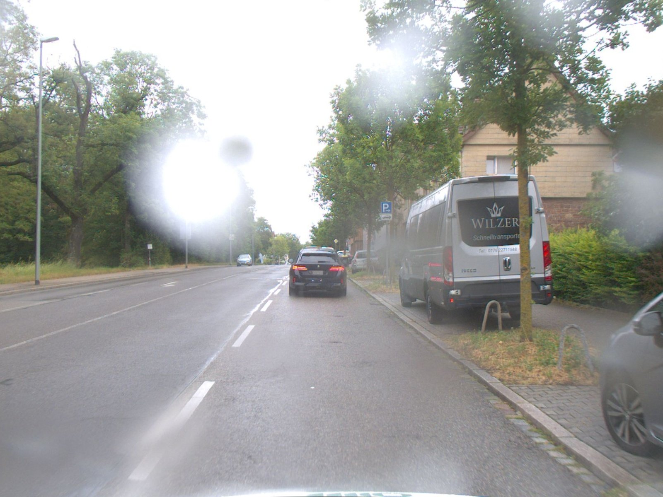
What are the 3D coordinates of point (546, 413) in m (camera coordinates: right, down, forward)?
(1.96, 1.43, 6.13)

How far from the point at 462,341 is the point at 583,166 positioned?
29168 millimetres

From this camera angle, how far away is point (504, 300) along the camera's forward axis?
1167 cm

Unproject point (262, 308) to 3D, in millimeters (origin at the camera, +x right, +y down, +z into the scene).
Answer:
(-1726, 1443, 16780)

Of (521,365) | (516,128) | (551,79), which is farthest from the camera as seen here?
(551,79)

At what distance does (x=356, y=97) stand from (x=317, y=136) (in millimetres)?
11768

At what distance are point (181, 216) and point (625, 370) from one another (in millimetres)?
67912

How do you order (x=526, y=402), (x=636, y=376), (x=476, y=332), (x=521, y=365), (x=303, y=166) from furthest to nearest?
1. (x=303, y=166)
2. (x=476, y=332)
3. (x=521, y=365)
4. (x=526, y=402)
5. (x=636, y=376)

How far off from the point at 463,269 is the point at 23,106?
58.2 m

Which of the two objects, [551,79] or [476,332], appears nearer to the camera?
[551,79]

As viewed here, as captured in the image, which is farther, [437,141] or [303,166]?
[303,166]

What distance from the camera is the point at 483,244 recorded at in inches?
469

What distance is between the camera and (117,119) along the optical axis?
4857 centimetres

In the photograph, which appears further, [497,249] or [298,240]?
[298,240]

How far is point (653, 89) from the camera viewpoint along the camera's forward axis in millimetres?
11934

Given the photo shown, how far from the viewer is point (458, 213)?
471 inches

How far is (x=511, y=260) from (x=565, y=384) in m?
4.78

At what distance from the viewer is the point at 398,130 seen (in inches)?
982

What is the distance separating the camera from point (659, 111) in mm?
11671

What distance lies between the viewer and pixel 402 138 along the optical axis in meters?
28.1

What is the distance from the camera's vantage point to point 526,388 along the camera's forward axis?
7.29 meters

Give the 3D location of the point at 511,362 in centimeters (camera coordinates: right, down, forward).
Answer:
(228, 137, 848)

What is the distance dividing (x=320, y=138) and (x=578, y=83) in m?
28.5
